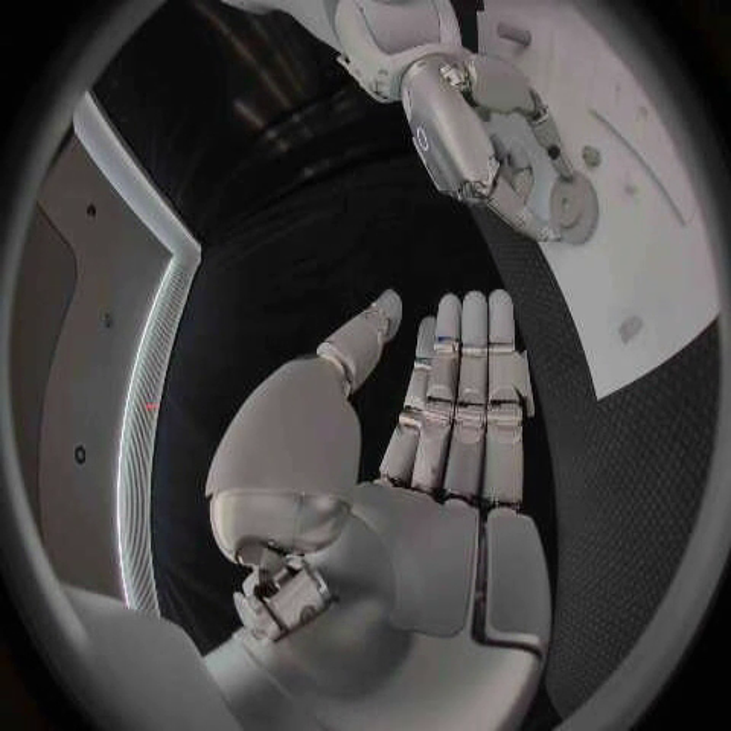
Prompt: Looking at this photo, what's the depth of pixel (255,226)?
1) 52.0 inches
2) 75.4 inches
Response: 1

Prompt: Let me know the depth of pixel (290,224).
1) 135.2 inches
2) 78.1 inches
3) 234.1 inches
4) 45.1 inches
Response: 4

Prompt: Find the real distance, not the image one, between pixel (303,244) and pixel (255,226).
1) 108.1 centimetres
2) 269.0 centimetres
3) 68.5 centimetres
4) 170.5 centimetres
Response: 3

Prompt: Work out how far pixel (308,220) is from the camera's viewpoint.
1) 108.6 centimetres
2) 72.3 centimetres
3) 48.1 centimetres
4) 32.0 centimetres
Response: 1

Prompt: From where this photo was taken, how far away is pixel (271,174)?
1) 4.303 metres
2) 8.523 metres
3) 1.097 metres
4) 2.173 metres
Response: 3

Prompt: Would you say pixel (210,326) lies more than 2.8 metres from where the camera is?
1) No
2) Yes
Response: 1

